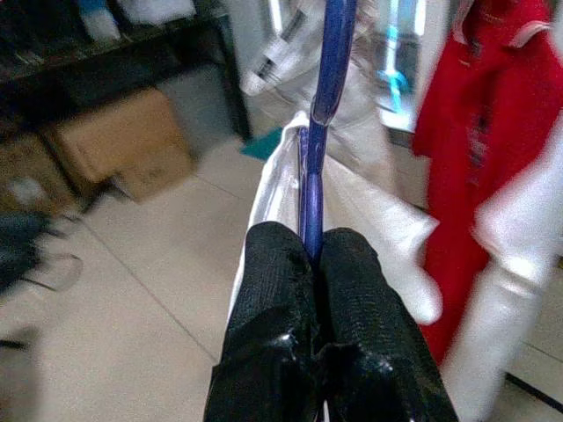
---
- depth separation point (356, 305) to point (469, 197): 465 mm
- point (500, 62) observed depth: 422 mm
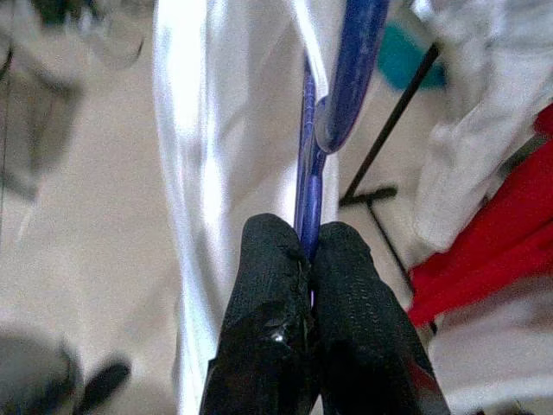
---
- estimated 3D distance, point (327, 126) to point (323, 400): 50 mm
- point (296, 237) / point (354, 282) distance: 18 mm
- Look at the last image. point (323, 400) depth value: 62 mm
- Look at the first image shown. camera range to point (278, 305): 62 mm
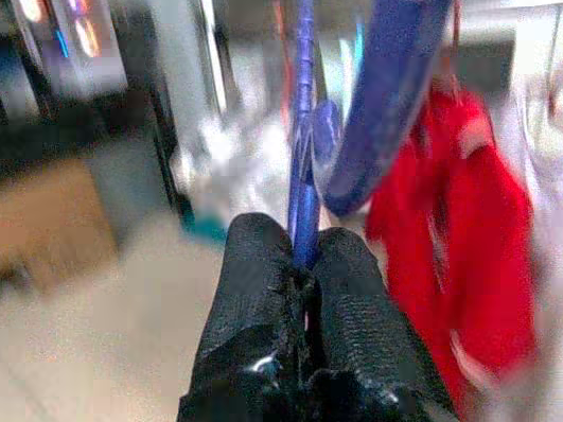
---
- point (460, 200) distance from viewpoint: 467 mm
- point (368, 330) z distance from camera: 64 mm
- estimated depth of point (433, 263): 543 mm
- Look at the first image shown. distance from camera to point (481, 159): 477 mm
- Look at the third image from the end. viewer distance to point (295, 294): 65 mm
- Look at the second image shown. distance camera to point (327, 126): 66 mm
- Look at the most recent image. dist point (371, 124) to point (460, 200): 440 mm
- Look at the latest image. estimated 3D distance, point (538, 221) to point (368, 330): 489 mm
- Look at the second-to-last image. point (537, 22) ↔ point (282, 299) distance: 475 mm
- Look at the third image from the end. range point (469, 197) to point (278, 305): 547 mm
